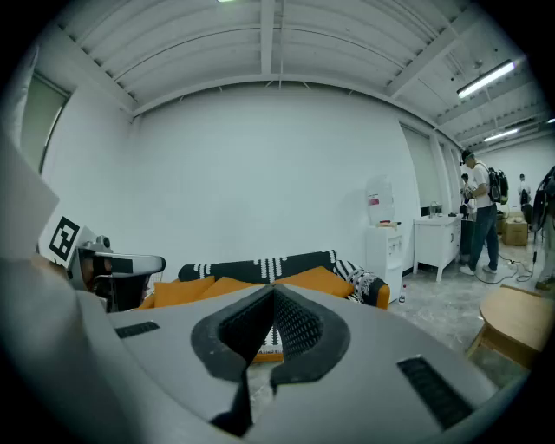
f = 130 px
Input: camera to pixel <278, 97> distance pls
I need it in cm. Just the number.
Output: 127.2
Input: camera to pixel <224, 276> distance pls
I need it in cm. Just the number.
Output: 110.1
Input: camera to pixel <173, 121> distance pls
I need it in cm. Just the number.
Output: 118.8
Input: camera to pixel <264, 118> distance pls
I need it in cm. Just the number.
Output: 125.7
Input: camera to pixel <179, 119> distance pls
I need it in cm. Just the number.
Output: 119.4
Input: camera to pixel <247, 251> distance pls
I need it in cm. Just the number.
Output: 121.0
